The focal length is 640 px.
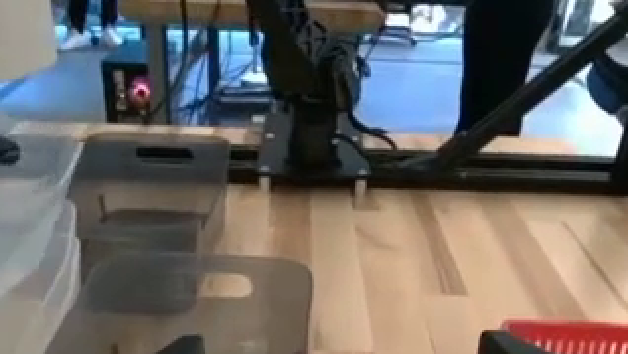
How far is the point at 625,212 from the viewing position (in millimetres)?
733

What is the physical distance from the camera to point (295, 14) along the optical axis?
62.3 cm

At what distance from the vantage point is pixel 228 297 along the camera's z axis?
0.431 metres

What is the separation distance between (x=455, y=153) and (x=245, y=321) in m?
0.405

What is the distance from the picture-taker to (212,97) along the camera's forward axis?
2.855 m

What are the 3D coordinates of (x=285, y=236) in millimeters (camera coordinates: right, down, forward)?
(-29, 60, 633)

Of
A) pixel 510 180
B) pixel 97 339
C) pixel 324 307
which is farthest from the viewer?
pixel 510 180

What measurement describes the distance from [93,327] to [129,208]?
0.248 metres

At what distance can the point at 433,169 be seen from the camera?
0.763 meters

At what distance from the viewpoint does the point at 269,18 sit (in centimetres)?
61.3

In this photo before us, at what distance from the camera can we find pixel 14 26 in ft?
1.546

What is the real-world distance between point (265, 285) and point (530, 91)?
0.443 m

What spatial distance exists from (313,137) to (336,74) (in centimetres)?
8.0

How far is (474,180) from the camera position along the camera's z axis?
765 mm

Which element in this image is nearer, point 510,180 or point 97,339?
point 97,339

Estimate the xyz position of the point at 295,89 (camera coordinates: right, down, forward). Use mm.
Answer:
(-21, -89, 683)

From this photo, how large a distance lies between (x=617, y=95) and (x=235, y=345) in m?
2.512

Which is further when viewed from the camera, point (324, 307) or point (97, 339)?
point (324, 307)

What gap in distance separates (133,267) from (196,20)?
5.546 feet

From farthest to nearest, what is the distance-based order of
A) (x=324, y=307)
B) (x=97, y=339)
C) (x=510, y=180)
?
(x=510, y=180) > (x=324, y=307) > (x=97, y=339)

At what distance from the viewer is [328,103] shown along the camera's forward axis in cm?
69.8

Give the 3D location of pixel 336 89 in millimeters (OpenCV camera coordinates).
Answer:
(22, -89, 685)
